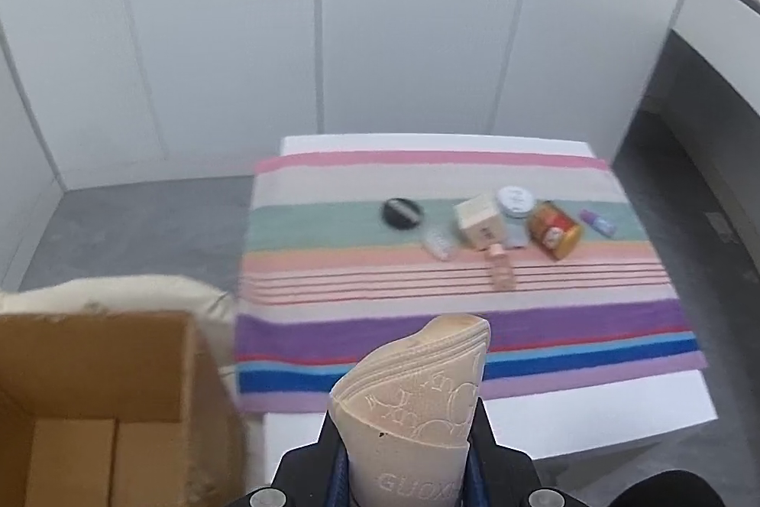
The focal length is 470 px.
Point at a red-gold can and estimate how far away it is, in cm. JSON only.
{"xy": [551, 227], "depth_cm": 59.0}
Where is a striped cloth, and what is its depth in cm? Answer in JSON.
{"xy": [330, 282], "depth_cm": 56.2}
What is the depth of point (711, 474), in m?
0.89
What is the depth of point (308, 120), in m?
1.18
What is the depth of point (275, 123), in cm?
117.5
